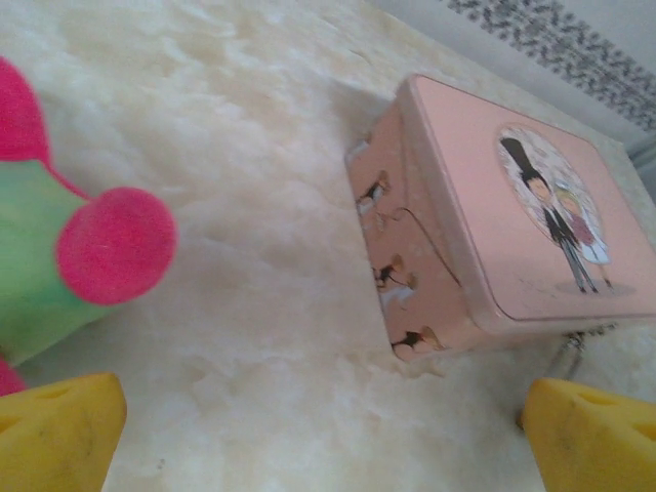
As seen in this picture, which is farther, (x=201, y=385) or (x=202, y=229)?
(x=202, y=229)

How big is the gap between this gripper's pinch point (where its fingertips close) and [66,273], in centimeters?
9.9

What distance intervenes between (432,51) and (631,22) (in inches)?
11.48

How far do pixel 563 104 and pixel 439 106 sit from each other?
524 millimetres

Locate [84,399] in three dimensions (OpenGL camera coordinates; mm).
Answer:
(-47, -30, -80)

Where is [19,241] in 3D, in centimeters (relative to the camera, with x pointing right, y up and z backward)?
(-9.7, 0.3, -12.8)

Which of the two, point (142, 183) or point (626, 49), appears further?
point (626, 49)

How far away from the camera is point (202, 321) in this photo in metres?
0.213

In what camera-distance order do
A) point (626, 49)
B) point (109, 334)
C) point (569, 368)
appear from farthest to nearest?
point (626, 49) > point (569, 368) > point (109, 334)

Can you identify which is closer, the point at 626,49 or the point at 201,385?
the point at 201,385

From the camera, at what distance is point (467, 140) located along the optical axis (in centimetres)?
26.4

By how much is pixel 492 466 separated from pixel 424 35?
0.493 metres

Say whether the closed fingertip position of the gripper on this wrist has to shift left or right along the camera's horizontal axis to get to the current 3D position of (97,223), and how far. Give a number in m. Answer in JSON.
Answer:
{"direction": "left", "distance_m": 0.073}

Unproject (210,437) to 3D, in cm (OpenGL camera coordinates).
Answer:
(-5.2, -8.9, -19.0)

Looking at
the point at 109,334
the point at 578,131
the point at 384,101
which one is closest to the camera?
the point at 109,334

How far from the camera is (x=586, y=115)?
68.0cm

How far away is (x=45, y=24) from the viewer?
0.247 metres

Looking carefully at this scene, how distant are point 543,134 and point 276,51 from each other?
237mm

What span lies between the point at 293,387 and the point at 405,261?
10.4 centimetres

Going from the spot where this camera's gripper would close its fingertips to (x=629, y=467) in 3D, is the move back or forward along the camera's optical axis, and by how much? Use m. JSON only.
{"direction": "back", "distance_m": 0.030}

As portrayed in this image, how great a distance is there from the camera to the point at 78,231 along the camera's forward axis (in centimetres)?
13.2

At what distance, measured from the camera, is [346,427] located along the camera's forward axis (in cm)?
22.6

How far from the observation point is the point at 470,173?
0.247m

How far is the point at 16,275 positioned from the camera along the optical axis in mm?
126

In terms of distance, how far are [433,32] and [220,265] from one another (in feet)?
1.535

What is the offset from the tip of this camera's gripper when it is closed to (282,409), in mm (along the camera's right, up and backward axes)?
(-21, -50, -119)

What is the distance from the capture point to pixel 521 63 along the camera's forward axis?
1.925 feet
